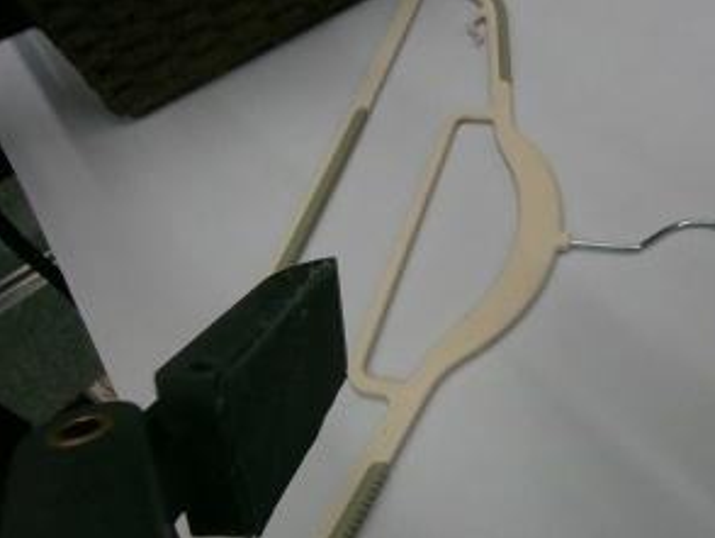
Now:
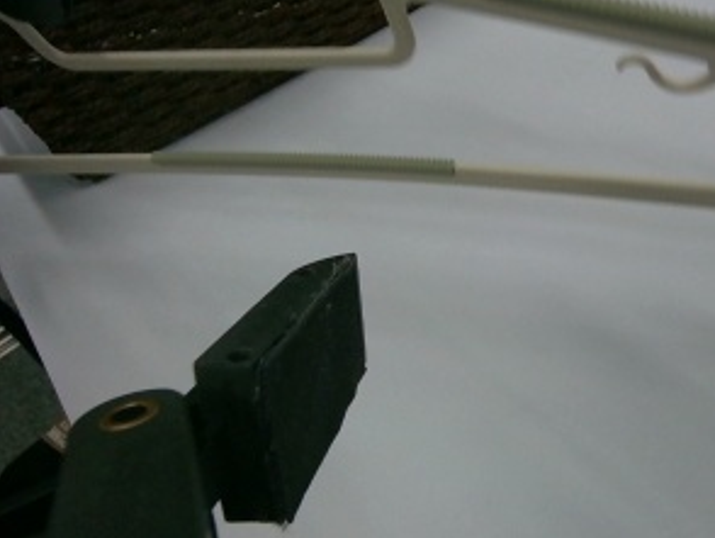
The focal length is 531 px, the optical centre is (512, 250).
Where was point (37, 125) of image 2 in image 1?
[70, 51]
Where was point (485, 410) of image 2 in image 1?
[611, 426]
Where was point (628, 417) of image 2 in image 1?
out of view
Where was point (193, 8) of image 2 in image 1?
out of view
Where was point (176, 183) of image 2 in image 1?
[225, 125]
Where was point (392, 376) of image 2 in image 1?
[494, 375]
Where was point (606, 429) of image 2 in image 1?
out of view
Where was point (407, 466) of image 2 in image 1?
[519, 490]
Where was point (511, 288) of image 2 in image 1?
[632, 274]
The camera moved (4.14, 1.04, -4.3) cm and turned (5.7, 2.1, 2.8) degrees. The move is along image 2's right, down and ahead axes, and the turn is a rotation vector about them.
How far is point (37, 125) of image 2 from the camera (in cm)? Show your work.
Same point in image 1: (70, 51)
Lens distortion: small
Corrected for the turn = (70, 51) rotated by (-5.7, -2.1, -2.8) degrees = (42, 126)
Shift in x = 42 - 37 = 5 px, too small to triangulate
Depth by eye: about 31.6 cm
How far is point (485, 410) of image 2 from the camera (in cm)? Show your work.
Same point in image 1: (611, 426)
Lens distortion: small
Corrected for the turn = (611, 426) rotated by (-5.7, -2.1, -2.8) degrees = (604, 481)
Shift in x = 604 - 485 = 119 px
Pixels from centre = 604 - 512 = 92 px
Depth = (focal length * move right - pixels from centre * move ahead) / shift = (531 * 4.14 - 92 * (-4.3)) / 119 = (2198.34 - (-395.6)) / 119 = 2593.94 / 119 = 21.8 cm
